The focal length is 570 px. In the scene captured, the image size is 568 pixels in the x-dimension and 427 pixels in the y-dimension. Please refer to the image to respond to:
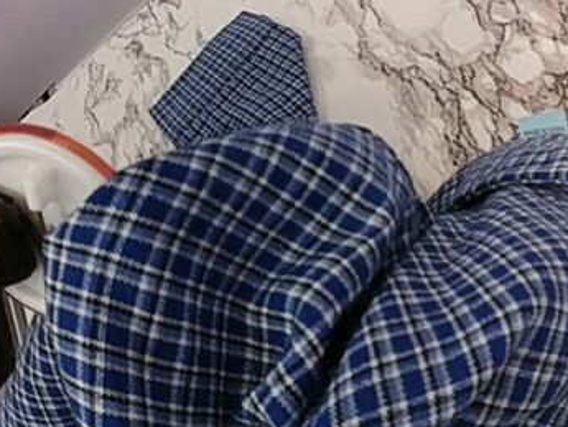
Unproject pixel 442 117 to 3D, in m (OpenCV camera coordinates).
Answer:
(0.085, -0.051, 0.293)

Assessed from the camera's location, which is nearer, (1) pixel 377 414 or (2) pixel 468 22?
(1) pixel 377 414

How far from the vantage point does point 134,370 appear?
0.266 feet

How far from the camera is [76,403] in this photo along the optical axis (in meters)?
0.081

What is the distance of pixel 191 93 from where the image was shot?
38.8 cm

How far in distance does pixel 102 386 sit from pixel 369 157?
6.3 centimetres

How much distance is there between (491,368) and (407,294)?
0.019 meters

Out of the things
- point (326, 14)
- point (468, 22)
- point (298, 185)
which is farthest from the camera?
point (326, 14)

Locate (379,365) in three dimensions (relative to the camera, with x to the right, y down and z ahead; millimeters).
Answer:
(14, 23, 82)

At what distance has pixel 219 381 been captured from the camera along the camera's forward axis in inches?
3.48

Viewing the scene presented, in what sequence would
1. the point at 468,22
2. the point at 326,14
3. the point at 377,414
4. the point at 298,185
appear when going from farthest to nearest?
the point at 326,14, the point at 468,22, the point at 298,185, the point at 377,414

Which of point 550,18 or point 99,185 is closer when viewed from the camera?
point 99,185

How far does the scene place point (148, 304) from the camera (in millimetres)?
83

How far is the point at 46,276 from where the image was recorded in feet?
0.274

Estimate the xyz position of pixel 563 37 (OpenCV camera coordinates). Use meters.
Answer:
(0.153, -0.094, 0.274)

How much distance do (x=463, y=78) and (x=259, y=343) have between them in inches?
9.68

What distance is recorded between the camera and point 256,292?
3.74 inches

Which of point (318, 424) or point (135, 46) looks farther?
point (135, 46)

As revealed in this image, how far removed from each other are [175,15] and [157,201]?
393 mm

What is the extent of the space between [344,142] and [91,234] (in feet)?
0.160

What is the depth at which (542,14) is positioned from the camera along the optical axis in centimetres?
28.4

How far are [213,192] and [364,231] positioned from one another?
29mm

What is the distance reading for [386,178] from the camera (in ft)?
0.350
